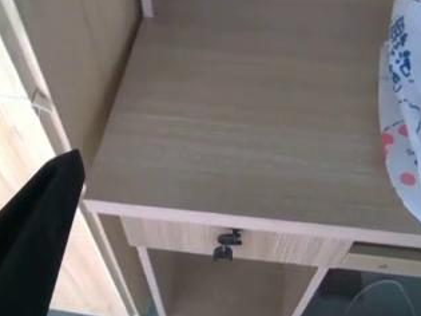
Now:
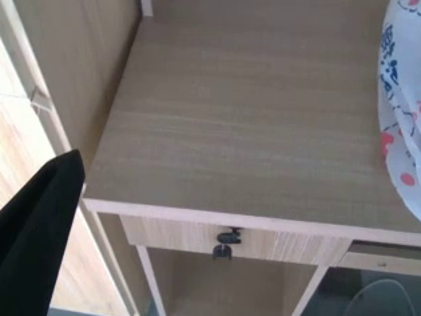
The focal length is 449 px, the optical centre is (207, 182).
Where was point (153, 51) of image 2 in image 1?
[153, 52]
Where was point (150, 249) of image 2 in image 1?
[150, 251]
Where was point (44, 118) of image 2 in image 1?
[45, 119]
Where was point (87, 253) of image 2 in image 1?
[87, 254]
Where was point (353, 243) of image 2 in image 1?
[354, 244]
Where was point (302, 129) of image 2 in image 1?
[303, 130]
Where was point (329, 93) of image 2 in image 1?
[330, 94]
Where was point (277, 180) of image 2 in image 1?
[278, 181]
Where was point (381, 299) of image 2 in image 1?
[381, 300]
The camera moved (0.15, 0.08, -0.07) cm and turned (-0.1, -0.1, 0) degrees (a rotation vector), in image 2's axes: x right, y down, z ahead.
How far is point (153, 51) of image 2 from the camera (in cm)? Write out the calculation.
In image 1: (153, 52)
Lens distortion: small
Without the rotation = (153, 52) rotated by (0.1, 0.1, 0) degrees = (154, 51)
Parallax in x = 154 - 153 = 1 px, too small to triangulate
Depth: about 61.1 cm
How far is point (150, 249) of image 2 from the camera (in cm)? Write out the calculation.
In image 1: (150, 251)
Lens distortion: small
Without the rotation = (150, 251) rotated by (0.1, 0.1, 0) degrees = (151, 250)
Parallax in x = 151 - 150 = 1 px, too small to triangulate
Depth: about 68.1 cm
